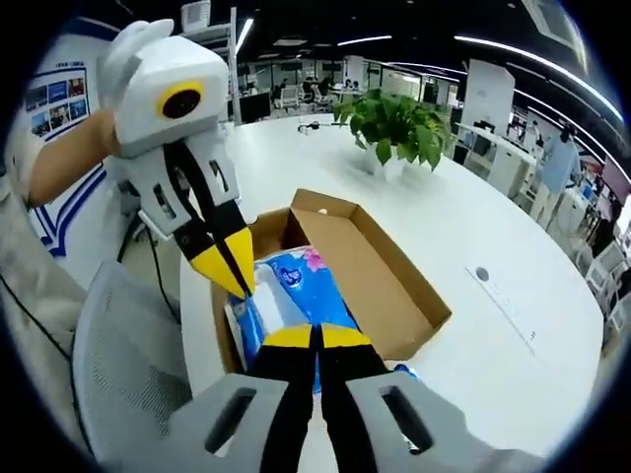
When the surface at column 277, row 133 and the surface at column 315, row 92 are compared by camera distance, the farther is the surface at column 315, row 92.
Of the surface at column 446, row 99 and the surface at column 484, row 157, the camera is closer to the surface at column 484, row 157.
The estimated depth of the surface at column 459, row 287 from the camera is 33.7cm.
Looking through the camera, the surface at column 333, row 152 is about 83.8cm away.
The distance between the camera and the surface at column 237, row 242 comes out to 13.5cm.
